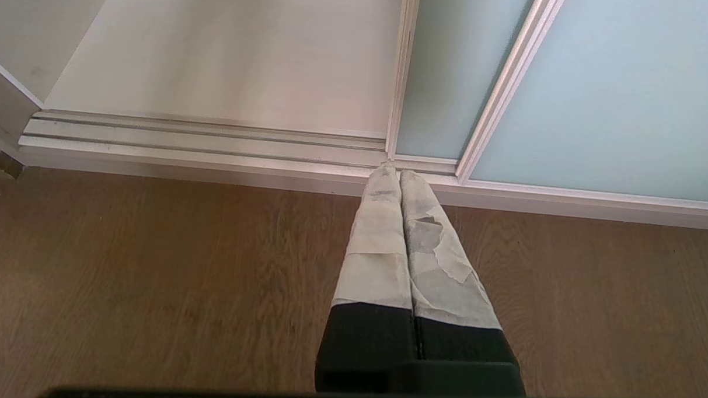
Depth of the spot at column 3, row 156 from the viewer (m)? 0.759 meters
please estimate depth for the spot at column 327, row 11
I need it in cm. 89.5 centimeters
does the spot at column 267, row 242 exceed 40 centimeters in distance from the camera yes
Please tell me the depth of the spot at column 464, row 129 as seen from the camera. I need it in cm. 62.6 centimeters
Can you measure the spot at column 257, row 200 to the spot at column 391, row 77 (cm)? 38.8 centimeters
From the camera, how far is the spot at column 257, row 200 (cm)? 77.3 centimeters
